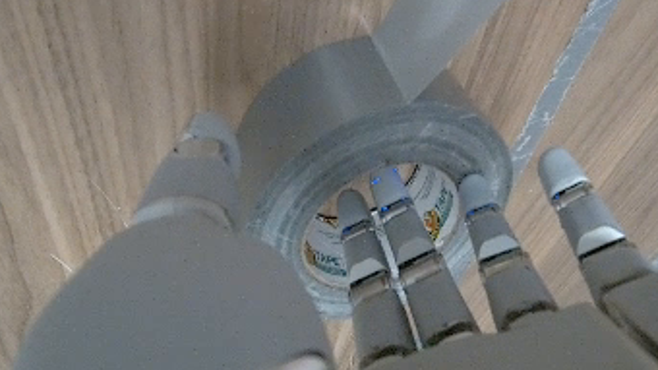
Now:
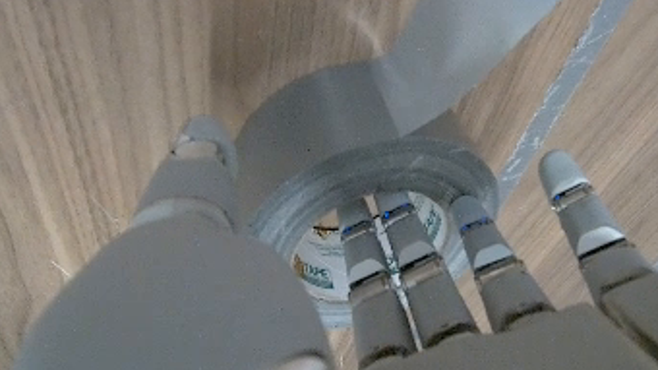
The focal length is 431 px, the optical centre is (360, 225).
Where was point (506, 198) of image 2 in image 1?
[516, 177]
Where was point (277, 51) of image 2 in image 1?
[283, 19]
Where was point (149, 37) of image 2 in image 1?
[152, 5]
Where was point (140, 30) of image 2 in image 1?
out of view
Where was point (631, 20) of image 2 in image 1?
out of view
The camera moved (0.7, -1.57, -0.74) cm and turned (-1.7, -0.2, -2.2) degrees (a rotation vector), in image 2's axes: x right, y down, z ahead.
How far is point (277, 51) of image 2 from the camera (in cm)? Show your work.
In image 1: (283, 19)
Lens distortion: small, but non-square pixels can throw off triangulation
Depth ≈ 17.5 cm
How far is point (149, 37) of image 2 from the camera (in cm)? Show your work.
In image 1: (152, 5)
Lens distortion: small, but non-square pixels can throw off triangulation
Depth ≈ 15.8 cm
